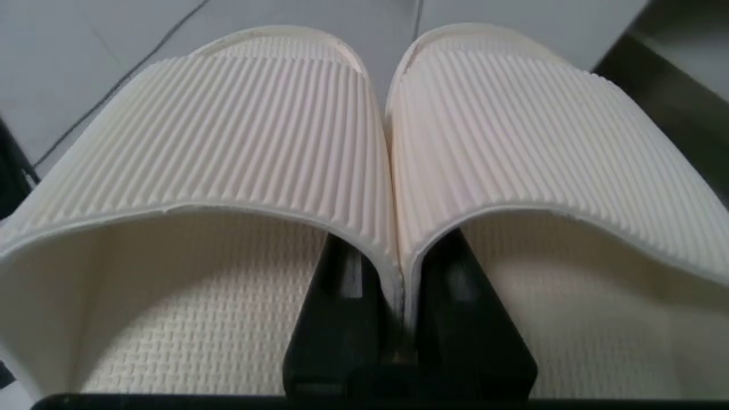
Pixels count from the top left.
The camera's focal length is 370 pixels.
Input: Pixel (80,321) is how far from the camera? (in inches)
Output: 4.6in
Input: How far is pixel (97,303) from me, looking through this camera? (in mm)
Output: 121mm
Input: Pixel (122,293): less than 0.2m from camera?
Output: yes
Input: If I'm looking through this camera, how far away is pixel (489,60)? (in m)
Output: 0.136m
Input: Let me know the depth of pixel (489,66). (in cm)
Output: 13.3cm
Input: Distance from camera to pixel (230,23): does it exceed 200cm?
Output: no
